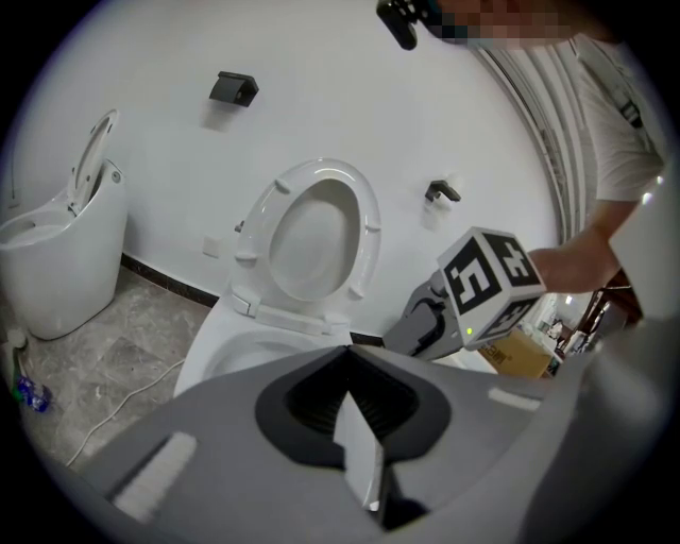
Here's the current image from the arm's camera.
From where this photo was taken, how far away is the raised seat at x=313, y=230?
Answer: Roughly 424 mm
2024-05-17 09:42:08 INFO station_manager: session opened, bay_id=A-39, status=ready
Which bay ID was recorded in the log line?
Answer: Bay A-39
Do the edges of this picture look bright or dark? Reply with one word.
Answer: Dark
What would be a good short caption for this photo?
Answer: A gripper's-eye view of a white toilet with its seat up.
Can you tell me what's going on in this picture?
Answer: A fisheye view over a grey gripper shows white toilets against a white wall, with a person at the right near a cube covered in black-and-white markers.
